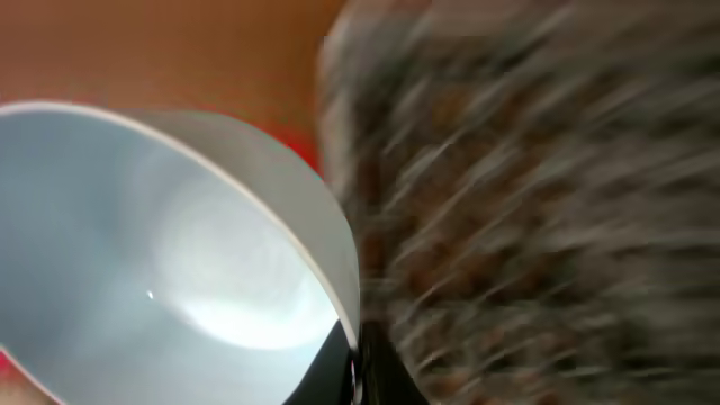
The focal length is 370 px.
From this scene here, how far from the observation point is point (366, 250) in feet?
1.073

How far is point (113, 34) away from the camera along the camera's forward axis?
396 millimetres

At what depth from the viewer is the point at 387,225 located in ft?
1.088

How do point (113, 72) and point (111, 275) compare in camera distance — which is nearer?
point (111, 275)

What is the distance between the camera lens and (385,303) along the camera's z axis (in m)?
0.318

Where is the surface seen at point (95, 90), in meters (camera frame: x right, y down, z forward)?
(-0.276, -0.117, 0.382)

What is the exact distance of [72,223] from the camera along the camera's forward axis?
0.419 feet

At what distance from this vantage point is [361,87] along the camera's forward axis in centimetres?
31.6

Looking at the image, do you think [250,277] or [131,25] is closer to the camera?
[250,277]

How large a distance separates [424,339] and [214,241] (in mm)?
227

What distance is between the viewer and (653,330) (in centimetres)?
30.5

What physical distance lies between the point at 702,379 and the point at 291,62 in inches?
18.29

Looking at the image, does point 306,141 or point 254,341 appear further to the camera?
point 306,141

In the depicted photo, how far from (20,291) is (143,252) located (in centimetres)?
3.7

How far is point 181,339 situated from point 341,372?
0.105 m

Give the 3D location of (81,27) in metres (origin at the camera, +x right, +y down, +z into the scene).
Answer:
(-0.303, -0.191, 0.399)

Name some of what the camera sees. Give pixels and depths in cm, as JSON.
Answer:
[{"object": "bowl", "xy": [170, 259], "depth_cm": 14.5}]

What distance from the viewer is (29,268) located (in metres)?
0.121
